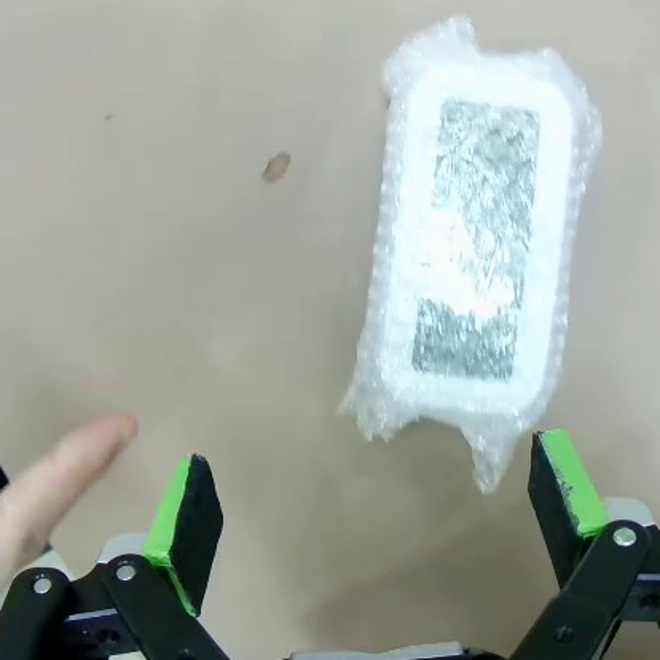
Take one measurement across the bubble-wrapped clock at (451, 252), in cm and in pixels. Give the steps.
Actual size ~ 8.0 cm
Opposite edges: (375, 239), (570, 273)
Size in pixels = sqrt((570 - 375)**2 + (273 - 239)**2) = 198 px
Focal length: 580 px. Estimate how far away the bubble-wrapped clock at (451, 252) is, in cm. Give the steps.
Distance = focal length * actual size / size in pixels = 580 * 8.0 / 198 = 23.4 cm
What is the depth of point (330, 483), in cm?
28.5
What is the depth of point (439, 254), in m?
0.22
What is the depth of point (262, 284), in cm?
28.1
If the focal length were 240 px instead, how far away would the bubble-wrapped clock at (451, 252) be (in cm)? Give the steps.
Distance = focal length * actual size / size in pixels = 240 * 8.0 / 198 = 9.7 cm
